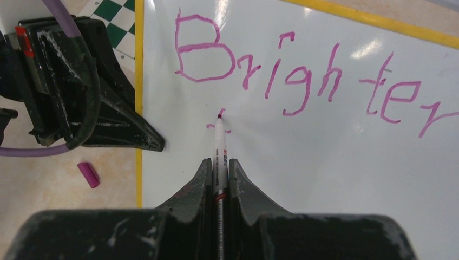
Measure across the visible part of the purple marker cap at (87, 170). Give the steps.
Real size ≈ 4.0 cm
Opposite edges: (82, 162), (97, 185)
Size in the image = √((97 − 82)² + (185 − 162)²) = 27 px
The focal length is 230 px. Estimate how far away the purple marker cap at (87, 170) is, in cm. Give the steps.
Depth = focal length × real size / size in the image = 230 × 4.0 / 27 = 34.1 cm
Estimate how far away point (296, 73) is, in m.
0.166
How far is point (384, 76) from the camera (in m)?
0.155
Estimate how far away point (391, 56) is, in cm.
14.8
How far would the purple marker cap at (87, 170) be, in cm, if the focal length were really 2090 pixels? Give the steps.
Depth = focal length × real size / size in the image = 2090 × 4.0 / 27 = 309.6 cm
